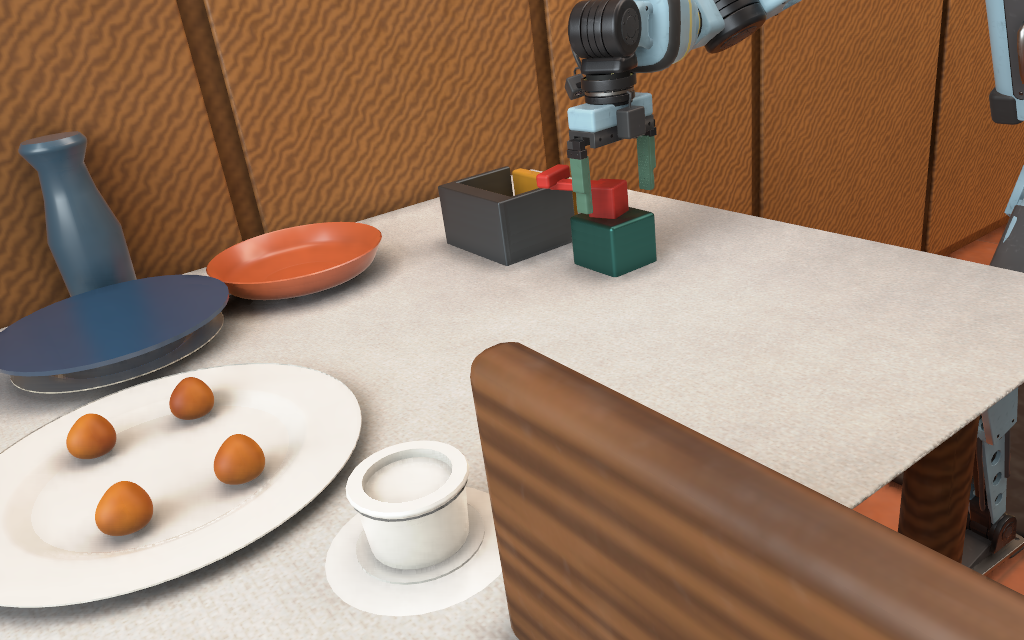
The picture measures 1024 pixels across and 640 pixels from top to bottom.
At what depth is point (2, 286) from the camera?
1171mm

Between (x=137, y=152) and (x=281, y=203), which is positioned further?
(x=281, y=203)

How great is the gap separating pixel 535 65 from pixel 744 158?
704 mm

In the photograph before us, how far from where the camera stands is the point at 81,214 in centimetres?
112.4

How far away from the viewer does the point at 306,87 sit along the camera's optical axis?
1349 millimetres

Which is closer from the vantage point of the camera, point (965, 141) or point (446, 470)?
point (446, 470)

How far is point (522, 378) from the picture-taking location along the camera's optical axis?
1.377 ft

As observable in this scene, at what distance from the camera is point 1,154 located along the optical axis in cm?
112.7

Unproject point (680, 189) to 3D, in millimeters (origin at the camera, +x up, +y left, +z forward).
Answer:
(314, -406, 1937)

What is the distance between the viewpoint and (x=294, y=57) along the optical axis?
1.324 meters

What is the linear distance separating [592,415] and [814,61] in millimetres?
2009

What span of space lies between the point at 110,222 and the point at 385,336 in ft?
1.580

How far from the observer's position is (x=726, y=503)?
0.312m

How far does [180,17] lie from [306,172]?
11.98 inches

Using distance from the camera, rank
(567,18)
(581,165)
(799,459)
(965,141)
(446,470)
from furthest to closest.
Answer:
(965,141)
(567,18)
(581,165)
(799,459)
(446,470)

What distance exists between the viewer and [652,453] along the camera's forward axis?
1.132 feet

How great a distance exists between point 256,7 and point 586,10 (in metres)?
0.588

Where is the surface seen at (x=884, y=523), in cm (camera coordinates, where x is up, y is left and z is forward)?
(-41.8, -76.6, 165.3)

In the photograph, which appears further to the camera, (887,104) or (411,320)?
(887,104)

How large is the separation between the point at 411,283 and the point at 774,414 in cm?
58.2

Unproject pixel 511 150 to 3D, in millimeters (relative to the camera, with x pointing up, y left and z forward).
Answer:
(342, 1, 1623)

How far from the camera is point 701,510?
320 mm

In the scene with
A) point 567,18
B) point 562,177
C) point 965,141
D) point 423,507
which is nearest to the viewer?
point 423,507
